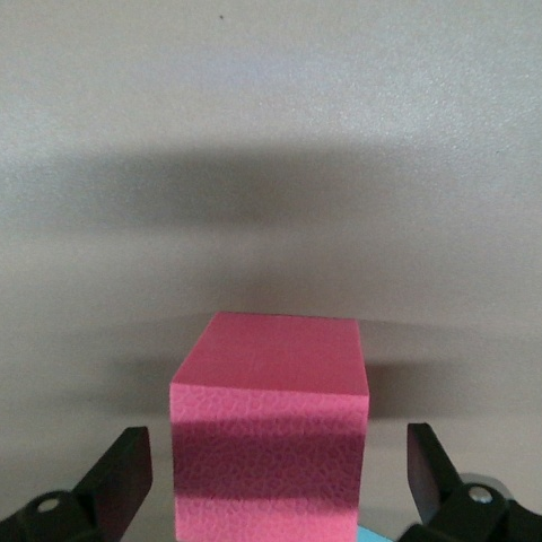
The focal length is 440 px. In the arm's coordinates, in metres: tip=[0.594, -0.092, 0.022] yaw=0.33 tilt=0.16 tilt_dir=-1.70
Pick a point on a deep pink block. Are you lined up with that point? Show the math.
Deep pink block: pixel (269, 392)
Spot straight below the gripper: (279, 431)
Gap right in the picture ≈ 0.001 m
Gap up in the picture ≈ 0.034 m
Picture right, in the arm's axes = (cos(yaw), sin(yaw)) = (cos(0.33), sin(0.33)) = (0.946, 0.324)
Picture up, in the arm's axes = (-sin(yaw), cos(yaw)) = (-0.324, 0.946)
Move = gap right × picture right + gap up × picture up = 0.001 × (0.946, 0.324) + 0.034 × (-0.324, 0.946) = (-0.010, 0.032) m
New position = tip + move = (0.594, -0.092) + (-0.010, 0.032) = (0.584, -0.060) m
Length of the move = √((-0.010)² + 0.032²) = 0.034 m
Lined up (within 0.02 m)? 0.034 ≥ 0.02, so no
